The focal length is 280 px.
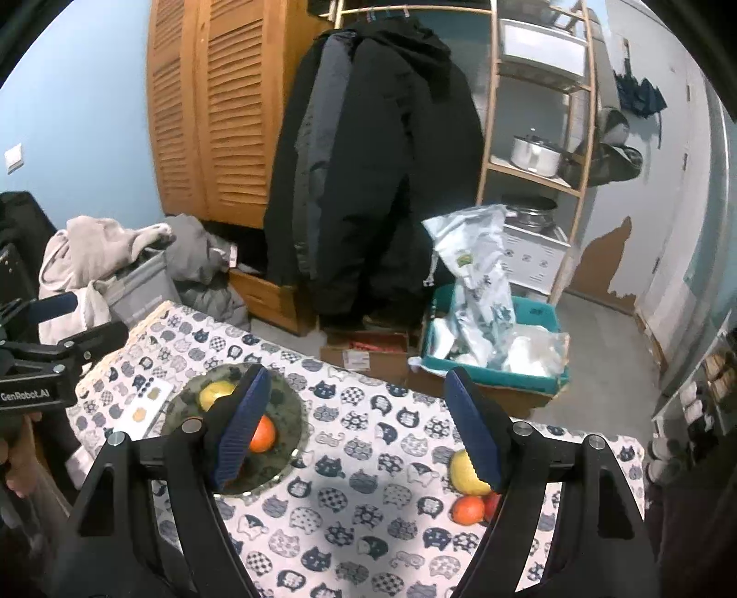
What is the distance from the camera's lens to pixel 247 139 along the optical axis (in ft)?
2.269

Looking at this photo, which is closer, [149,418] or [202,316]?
[149,418]

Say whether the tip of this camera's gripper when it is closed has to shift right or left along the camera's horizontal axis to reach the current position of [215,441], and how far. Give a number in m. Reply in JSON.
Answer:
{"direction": "left", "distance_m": 0.041}

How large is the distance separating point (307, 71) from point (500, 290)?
731 mm

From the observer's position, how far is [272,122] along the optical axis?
0.628 meters

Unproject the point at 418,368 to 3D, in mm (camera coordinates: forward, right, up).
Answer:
(598, 135, -154)

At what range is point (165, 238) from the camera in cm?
74.2

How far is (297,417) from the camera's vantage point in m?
0.433

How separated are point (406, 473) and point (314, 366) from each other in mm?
248

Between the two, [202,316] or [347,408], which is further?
[202,316]

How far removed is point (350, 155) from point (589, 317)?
5.103 feet

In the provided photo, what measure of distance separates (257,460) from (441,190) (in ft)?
2.092

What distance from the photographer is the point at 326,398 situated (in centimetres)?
45.7

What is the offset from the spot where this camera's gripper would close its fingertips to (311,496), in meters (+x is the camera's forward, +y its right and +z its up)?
(0.179, -0.060, -0.227)

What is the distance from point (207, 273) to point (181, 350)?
0.441 meters

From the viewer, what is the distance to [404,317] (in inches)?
39.05

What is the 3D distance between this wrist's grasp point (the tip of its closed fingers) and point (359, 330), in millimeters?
817

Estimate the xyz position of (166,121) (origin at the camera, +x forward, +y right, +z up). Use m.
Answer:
(0.767, -0.746, 0.692)

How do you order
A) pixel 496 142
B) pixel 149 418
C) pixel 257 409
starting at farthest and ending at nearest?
pixel 496 142 > pixel 149 418 > pixel 257 409

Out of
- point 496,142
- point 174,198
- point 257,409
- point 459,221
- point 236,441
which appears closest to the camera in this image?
point 236,441

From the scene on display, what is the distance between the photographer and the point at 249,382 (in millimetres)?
98

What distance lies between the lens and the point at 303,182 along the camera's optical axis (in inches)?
23.97

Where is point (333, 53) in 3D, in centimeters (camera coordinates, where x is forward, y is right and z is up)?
(48.1, -5.3, 57.1)

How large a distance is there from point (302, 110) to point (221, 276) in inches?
28.27

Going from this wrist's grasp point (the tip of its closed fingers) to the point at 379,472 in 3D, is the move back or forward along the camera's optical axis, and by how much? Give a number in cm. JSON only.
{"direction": "forward", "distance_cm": 22.1}

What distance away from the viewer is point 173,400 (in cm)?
39.1

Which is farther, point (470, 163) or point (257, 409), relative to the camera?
point (470, 163)
